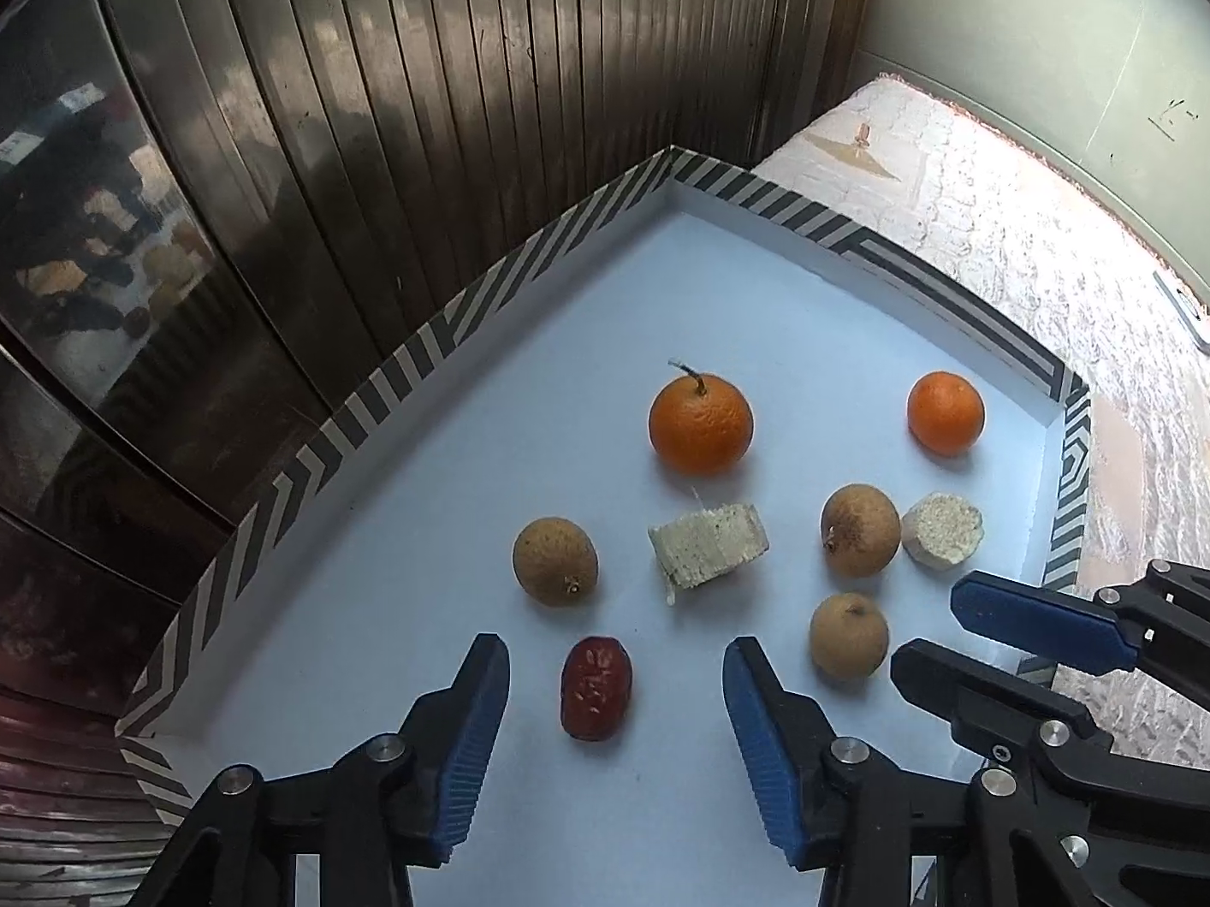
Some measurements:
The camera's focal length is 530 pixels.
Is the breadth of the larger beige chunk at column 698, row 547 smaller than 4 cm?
yes
